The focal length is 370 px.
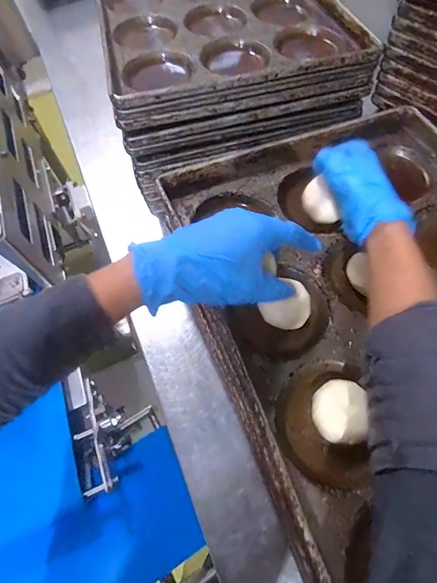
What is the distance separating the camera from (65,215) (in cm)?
101.4

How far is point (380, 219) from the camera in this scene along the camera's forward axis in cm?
31.2

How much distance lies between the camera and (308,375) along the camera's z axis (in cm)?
36.0

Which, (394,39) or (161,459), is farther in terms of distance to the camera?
(161,459)

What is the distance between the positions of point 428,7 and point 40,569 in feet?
3.249

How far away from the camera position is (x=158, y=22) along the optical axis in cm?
56.0

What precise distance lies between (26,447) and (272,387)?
1.883 ft

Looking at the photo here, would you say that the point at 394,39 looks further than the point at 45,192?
No

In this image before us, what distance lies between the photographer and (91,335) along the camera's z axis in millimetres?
277

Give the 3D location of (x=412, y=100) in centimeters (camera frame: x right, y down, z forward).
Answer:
(27.2, -26.7, 48.6)

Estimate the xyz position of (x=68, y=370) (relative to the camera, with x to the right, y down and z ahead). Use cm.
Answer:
(-11.8, 6.1, 29.7)

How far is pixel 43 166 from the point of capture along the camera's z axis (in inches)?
40.19

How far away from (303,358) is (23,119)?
1.124 metres

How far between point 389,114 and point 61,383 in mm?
724

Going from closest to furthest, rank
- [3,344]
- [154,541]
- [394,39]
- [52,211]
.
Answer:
[3,344] < [394,39] < [154,541] < [52,211]

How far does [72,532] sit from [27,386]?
0.529 m

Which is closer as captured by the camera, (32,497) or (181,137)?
(181,137)

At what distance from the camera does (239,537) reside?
515 mm

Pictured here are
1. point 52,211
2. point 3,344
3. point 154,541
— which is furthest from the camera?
point 52,211

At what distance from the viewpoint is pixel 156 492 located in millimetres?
680

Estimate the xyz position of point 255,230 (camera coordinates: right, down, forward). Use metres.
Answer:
(0.031, -0.051, 0.298)

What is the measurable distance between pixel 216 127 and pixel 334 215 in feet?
0.747

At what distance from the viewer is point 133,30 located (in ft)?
1.826
